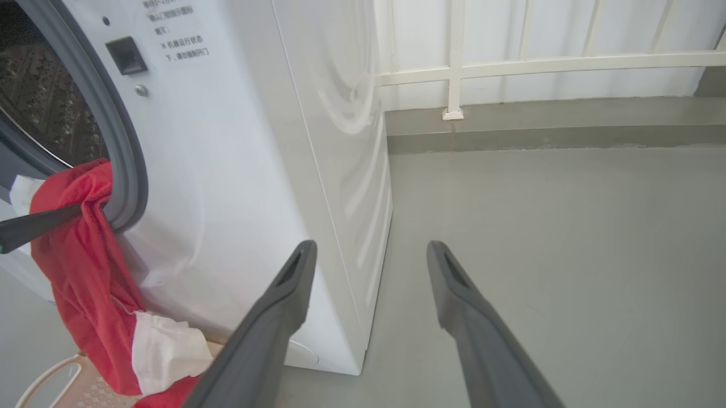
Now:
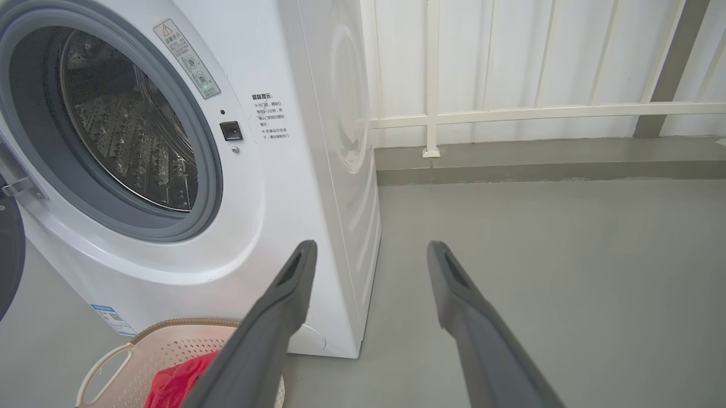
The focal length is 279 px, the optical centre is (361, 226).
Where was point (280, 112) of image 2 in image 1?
[183, 2]
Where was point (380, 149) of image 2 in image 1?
[393, 112]
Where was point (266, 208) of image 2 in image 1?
[203, 189]
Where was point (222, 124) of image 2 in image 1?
[110, 45]
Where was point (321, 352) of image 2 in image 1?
[314, 367]
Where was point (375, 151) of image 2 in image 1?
[386, 113]
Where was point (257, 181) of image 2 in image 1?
[184, 143]
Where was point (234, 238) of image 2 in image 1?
[178, 231]
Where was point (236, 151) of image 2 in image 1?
[142, 92]
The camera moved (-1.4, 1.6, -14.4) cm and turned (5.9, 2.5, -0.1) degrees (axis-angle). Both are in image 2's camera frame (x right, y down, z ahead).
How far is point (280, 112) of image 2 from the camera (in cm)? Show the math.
Match in image 1: (183, 2)
Lens distortion: too large to triangulate
Estimated depth ≈ 29.5 cm
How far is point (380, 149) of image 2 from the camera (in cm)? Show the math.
Match in image 1: (393, 112)
Lens distortion: small
Without the rotation = (393, 112) rotated by (-5.9, -2.5, 0.1) degrees = (380, 145)
Parallax in y = 145 - 149 = -4 px, too small to triangulate
Estimated depth ≈ 136.9 cm
